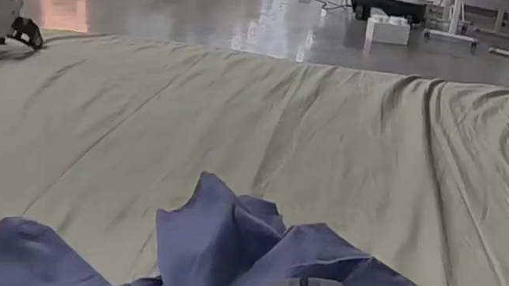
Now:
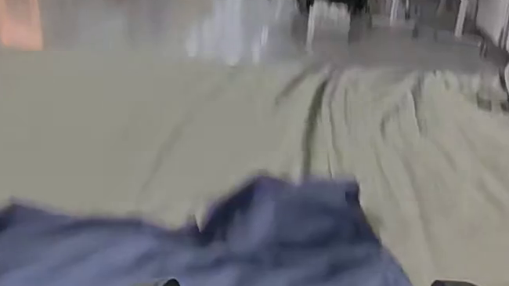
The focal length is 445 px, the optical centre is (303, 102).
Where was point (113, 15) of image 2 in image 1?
[162, 12]
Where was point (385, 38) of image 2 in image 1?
[442, 52]
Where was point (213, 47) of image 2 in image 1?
[267, 51]
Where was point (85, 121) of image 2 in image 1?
[159, 125]
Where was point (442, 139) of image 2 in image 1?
out of view
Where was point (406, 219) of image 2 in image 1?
out of view
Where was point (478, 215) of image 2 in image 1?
out of view
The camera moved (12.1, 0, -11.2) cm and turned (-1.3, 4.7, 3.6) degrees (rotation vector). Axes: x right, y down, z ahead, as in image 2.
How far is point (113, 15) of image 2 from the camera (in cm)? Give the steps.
In image 1: (162, 12)
Lens distortion: too large to triangulate
Depth ≈ 384.1 cm
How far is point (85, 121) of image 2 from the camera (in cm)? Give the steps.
In image 1: (159, 125)
Lens distortion: too large to triangulate
Depth ≈ 69.7 cm
